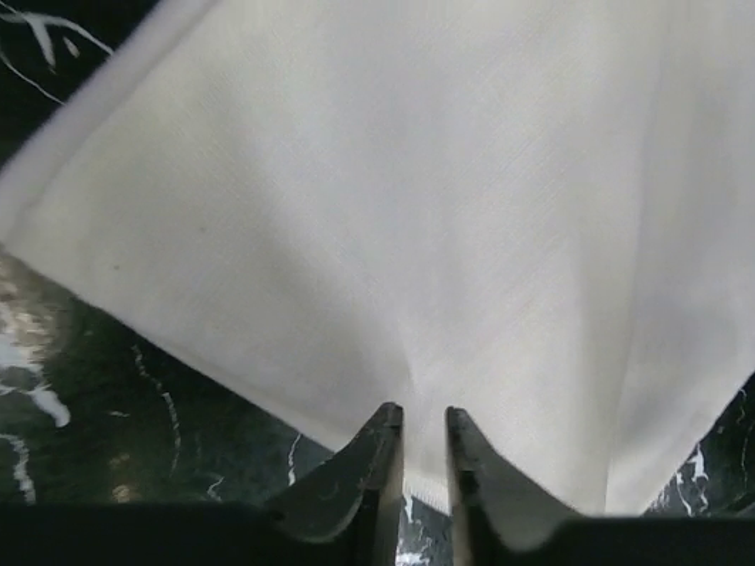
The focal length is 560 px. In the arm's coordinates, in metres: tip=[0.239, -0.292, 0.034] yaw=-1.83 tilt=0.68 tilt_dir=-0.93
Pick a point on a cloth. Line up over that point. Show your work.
Cloth: pixel (549, 219)
Going straight down, the gripper lands at: (393, 387)
Gap right in the image: about 0.051 m
Gap up in the image: about 0.048 m
Image right, in the arm's axes = (cos(yaw), sin(yaw)) = (cos(-1.83), sin(-1.83)) = (-0.256, -0.967)
Image up, in the arm's axes = (-sin(yaw), cos(yaw)) = (0.967, -0.256)
Move = gap right * image right + gap up * image up = 0.051 * (-0.256, -0.967) + 0.048 * (0.967, -0.256) = (0.033, -0.062) m
Goal = tip + move = (0.239, -0.292) + (0.033, -0.062) = (0.272, -0.354) m
Length of the move = sqrt(0.033^2 + (-0.062)^2) = 0.070 m
Lined up already (within 0.02 m)? 0.070 >= 0.02, so no
